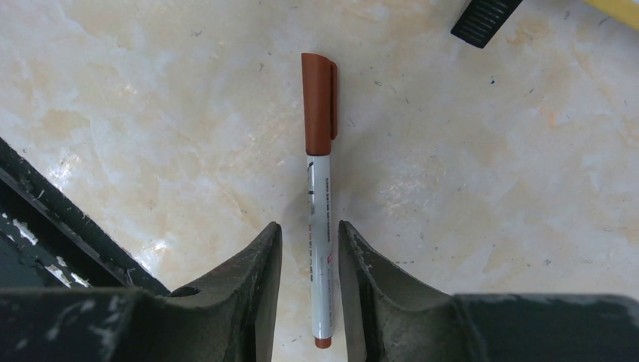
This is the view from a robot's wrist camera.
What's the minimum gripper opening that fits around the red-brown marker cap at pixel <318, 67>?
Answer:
Maybe 1.4cm.
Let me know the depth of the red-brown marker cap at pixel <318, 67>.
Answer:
About 13.1cm.
